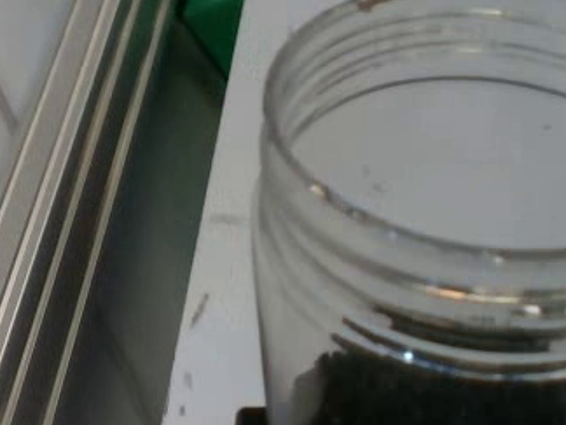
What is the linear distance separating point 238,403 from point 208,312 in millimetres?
61

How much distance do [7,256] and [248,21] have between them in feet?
0.661

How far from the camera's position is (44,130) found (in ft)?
2.308

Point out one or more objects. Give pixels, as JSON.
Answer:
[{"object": "jar", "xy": [493, 296]}]

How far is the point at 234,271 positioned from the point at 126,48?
12.67 inches

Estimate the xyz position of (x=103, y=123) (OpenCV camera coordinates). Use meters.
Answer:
(-0.121, -0.060, 0.713)

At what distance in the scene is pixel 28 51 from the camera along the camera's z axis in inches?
31.22

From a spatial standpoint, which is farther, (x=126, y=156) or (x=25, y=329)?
(x=126, y=156)

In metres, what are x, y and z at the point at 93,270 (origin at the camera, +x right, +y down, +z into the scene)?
(-0.119, 0.036, 0.660)

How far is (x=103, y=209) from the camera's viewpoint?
2.257 feet

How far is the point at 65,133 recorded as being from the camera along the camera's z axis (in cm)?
68.7

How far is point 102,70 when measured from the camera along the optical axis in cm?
73.9

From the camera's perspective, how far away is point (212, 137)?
1032 mm

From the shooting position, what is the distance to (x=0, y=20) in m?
0.781

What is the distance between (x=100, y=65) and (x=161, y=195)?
0.195 meters

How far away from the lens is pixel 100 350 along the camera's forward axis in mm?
766
